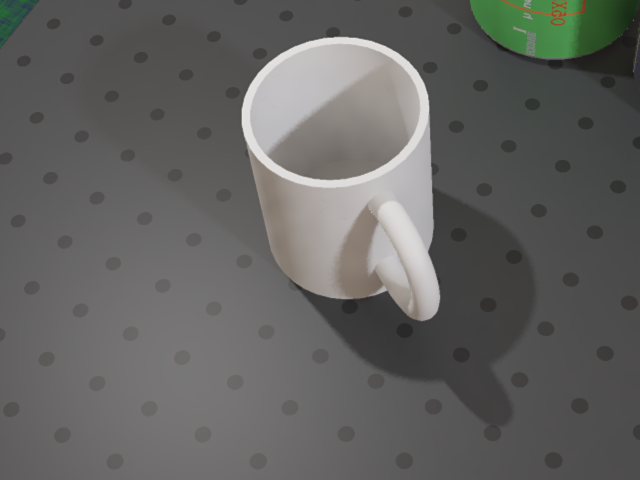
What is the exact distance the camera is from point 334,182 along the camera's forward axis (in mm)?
469

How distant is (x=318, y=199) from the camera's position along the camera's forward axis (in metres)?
0.475

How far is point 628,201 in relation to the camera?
546mm

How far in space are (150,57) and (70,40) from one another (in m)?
0.040

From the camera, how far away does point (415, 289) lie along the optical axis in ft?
1.548

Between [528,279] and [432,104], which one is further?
[432,104]

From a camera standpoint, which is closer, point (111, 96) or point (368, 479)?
point (368, 479)

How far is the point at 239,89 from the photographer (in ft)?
1.948

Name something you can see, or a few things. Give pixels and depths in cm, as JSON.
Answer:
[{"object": "mug", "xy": [341, 136], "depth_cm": 55.0}]

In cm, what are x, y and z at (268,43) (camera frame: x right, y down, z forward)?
(-2.3, -8.7, 60.6)

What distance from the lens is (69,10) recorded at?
627mm

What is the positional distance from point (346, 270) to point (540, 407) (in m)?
0.088

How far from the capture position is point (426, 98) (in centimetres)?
48.4

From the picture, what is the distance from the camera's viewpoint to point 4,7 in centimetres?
156.9

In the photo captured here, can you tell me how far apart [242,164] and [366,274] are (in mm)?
86

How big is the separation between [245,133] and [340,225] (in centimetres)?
4.7

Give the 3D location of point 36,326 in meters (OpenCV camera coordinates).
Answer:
(-0.112, 0.034, 0.540)

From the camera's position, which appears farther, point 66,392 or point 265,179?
point 66,392
